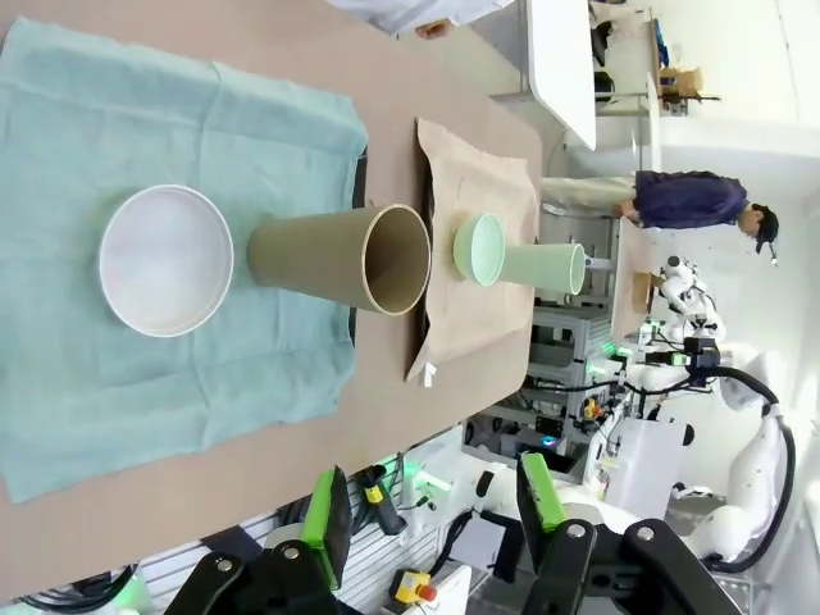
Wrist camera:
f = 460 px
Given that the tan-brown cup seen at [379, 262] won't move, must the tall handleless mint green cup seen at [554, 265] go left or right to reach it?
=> left
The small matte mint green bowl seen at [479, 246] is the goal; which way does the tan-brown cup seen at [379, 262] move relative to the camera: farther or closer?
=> farther
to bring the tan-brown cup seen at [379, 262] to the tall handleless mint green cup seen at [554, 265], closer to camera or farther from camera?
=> farther
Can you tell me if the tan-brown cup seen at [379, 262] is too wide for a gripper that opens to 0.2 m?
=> No
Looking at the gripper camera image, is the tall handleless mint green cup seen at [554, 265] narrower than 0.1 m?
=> Yes
